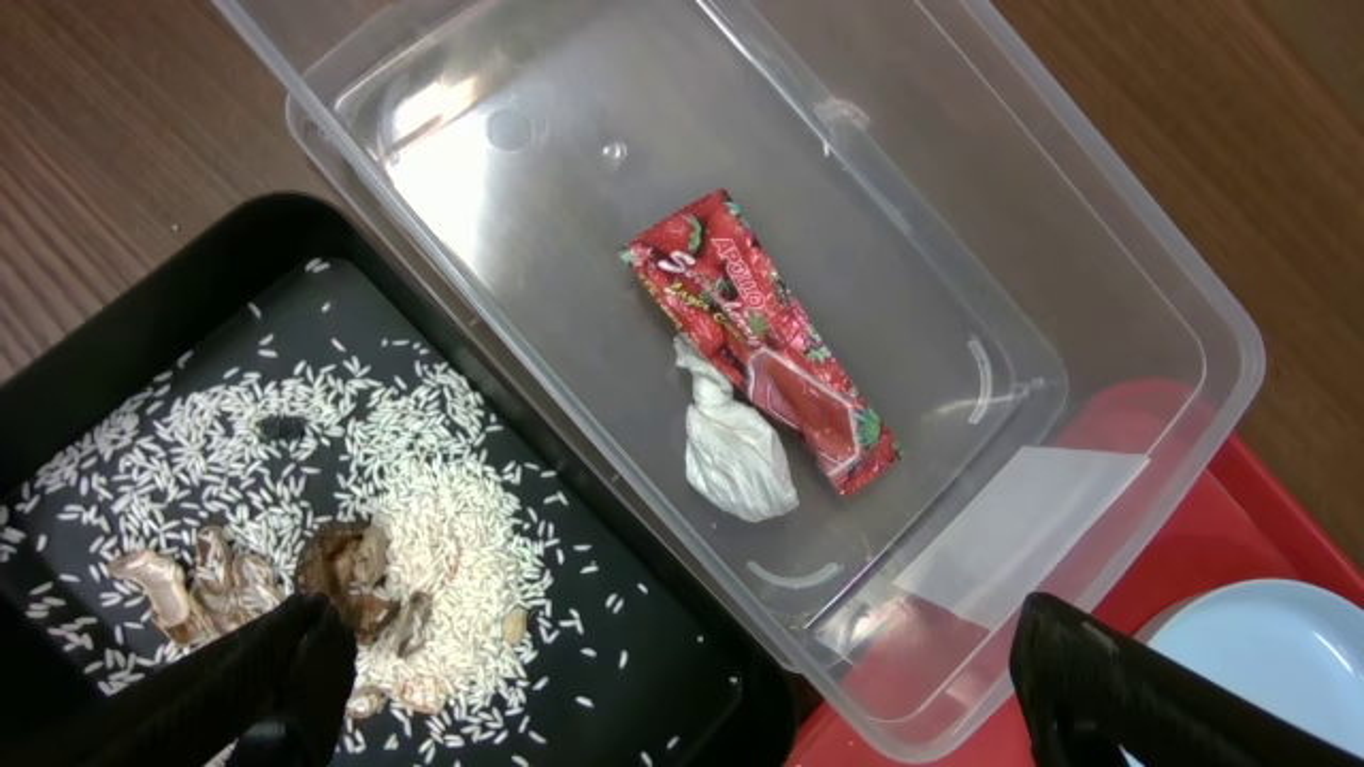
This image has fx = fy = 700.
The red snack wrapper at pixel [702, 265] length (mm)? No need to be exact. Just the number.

134

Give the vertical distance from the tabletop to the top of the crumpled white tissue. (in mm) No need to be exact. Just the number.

37

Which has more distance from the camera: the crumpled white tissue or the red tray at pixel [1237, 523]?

red tray

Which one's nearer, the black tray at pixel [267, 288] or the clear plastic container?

black tray

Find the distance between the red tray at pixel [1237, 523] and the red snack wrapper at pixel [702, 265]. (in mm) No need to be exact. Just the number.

288

